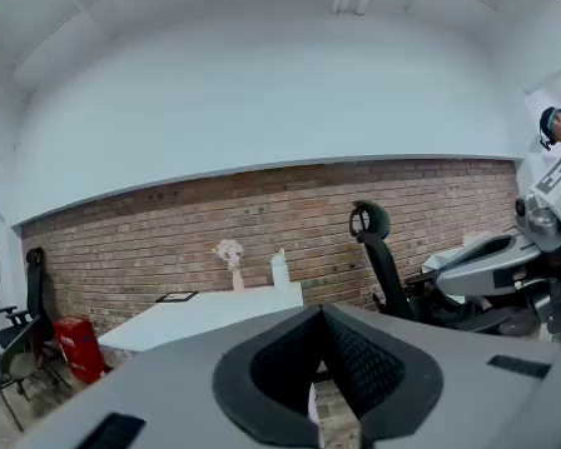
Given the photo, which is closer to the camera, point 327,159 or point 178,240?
point 327,159

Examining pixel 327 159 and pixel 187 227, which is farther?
pixel 187 227

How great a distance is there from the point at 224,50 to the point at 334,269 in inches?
63.89

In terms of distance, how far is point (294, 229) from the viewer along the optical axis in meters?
1.106

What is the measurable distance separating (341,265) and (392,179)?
2.182ft

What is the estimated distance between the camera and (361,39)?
0.938 metres

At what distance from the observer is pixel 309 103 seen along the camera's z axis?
96.7 cm

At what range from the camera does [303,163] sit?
101.7 centimetres

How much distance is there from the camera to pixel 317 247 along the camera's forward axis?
1095mm

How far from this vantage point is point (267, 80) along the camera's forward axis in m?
0.983

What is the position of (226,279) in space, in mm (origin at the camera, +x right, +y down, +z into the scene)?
(-329, 326, 1125)

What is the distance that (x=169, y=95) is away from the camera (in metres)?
1.031

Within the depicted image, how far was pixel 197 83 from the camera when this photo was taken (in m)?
1.017

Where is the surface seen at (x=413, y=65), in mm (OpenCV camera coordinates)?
(946, -1218, 913)

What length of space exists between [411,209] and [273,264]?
0.959m

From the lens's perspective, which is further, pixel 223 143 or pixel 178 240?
pixel 178 240

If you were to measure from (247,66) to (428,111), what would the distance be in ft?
4.165

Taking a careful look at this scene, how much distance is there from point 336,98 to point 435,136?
73.3cm

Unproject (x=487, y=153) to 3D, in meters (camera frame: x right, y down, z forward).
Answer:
(1.634, -0.571, 0.891)

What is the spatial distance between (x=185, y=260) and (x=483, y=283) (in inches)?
51.15

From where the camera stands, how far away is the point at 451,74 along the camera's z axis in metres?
0.889
